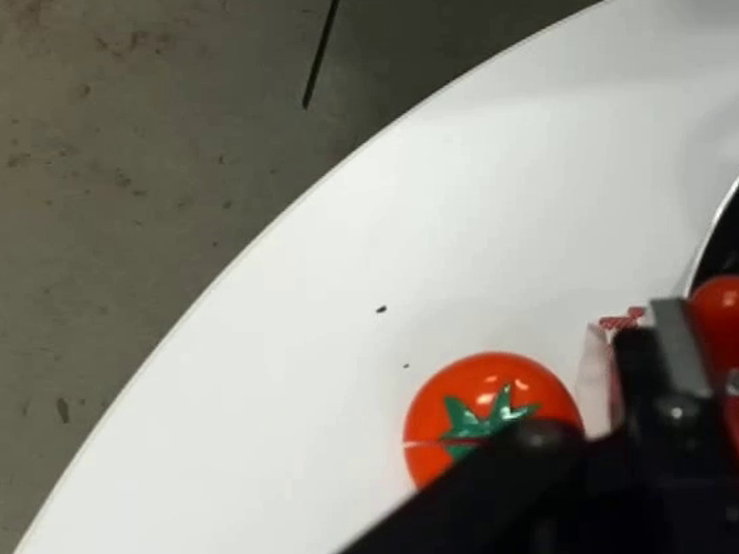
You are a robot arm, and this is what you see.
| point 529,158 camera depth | 36.5 cm. |
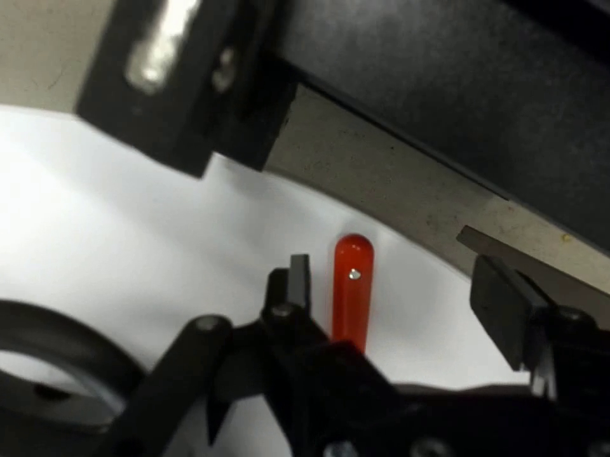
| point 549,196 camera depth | 11.8 cm. |
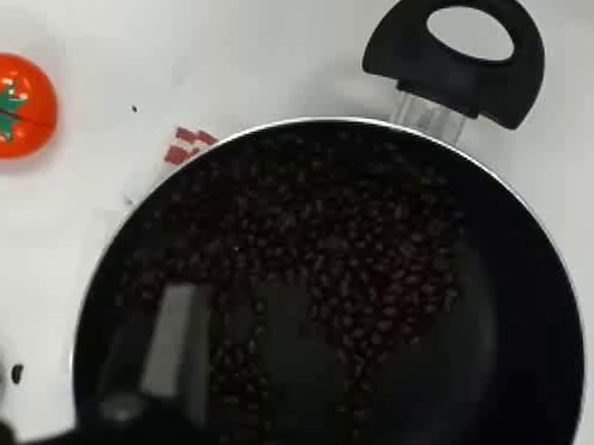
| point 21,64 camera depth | 46.8 cm. |
